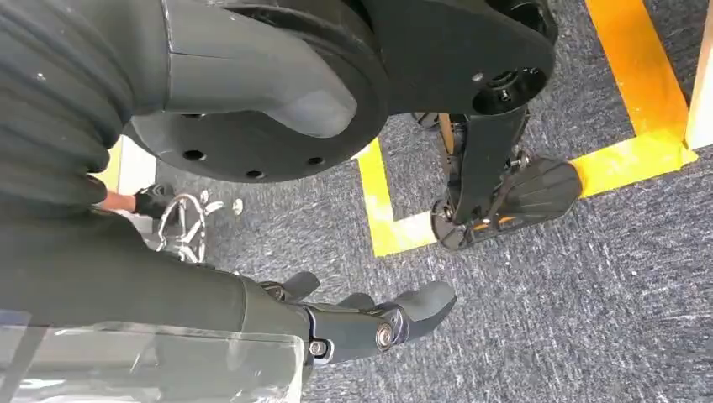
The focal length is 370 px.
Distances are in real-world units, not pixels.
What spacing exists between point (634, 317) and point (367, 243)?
1.498ft

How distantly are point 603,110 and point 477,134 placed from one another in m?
0.36

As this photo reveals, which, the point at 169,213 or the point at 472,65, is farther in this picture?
the point at 169,213

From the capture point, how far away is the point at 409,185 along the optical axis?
734 millimetres

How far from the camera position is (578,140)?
0.55m

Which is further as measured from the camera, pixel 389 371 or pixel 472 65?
pixel 389 371

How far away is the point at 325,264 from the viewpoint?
831 mm

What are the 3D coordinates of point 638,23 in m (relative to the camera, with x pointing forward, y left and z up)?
(0.521, -0.408, 0.263)

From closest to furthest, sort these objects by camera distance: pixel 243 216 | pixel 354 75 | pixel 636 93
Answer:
pixel 354 75 → pixel 636 93 → pixel 243 216

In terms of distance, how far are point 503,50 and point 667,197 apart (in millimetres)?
430

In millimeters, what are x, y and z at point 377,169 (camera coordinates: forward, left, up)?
(784, -43, 75)

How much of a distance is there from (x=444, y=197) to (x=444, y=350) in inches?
10.76

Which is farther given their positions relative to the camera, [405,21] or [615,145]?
[615,145]

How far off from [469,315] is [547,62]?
486 millimetres

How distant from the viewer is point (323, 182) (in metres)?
0.87

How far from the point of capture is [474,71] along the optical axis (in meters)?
0.22

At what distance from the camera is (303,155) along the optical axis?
0.18 metres

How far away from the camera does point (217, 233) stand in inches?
42.77

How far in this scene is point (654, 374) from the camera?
0.46m

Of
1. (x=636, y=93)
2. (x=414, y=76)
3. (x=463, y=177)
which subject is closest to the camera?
(x=414, y=76)

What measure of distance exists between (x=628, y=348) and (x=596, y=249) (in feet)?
0.44

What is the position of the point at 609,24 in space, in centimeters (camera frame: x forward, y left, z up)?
(54.4, -38.1, 27.2)

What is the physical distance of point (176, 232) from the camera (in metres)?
1.18
